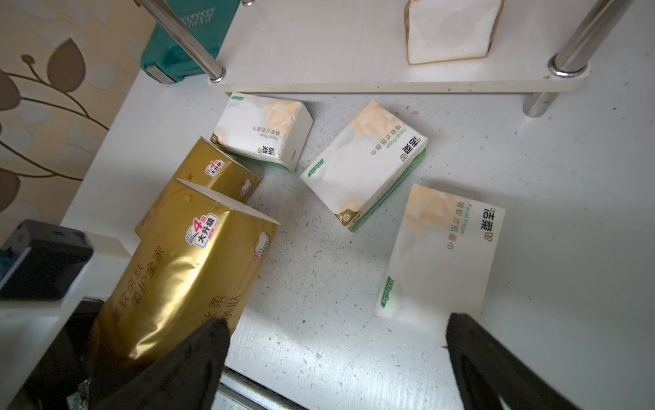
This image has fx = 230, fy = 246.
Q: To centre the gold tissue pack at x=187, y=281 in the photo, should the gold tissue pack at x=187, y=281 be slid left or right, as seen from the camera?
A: Right
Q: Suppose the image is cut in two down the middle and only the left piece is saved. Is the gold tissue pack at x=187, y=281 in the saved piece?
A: Yes
